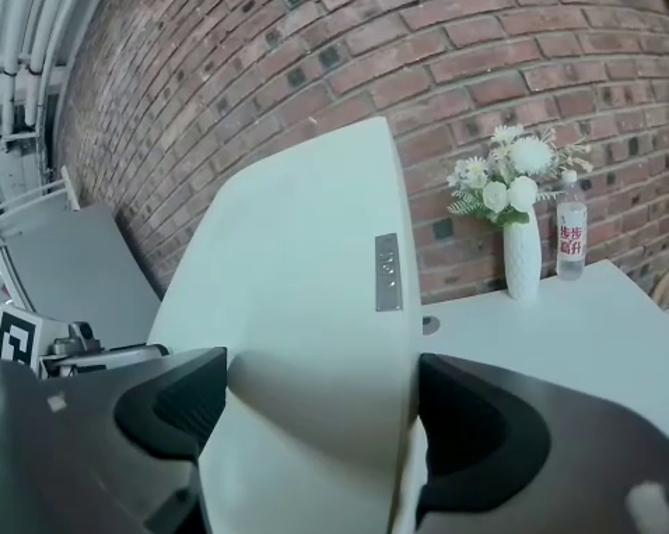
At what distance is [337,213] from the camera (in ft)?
0.349

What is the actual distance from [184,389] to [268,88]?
1.752ft

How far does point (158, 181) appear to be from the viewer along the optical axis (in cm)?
57.0

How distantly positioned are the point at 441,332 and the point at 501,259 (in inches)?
8.34

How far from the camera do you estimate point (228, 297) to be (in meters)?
0.109

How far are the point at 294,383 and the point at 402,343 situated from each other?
4.4cm

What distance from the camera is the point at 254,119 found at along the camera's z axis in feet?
1.320

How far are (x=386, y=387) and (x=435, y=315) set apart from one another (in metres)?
0.456

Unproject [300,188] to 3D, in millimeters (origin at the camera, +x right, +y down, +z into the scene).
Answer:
(-21, -48, 123)

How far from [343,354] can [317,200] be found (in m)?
0.080

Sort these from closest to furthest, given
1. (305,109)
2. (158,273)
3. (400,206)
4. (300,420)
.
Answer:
(300,420), (400,206), (305,109), (158,273)

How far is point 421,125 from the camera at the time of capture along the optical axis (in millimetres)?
333

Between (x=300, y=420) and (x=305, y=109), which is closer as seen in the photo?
(x=300, y=420)

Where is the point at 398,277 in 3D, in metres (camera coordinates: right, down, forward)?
(0.026, 0.004, 0.084)

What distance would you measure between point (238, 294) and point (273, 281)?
0.023 m

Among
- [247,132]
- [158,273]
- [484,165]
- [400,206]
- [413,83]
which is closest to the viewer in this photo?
[400,206]

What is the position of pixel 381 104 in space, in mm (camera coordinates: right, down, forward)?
(92, -303, 331)

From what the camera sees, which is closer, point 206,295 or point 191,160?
point 206,295

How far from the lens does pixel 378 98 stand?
12.88 inches

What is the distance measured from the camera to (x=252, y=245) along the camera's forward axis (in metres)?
0.116

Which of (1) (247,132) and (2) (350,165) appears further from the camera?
(1) (247,132)

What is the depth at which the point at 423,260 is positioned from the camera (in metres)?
0.466

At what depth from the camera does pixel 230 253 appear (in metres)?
0.120
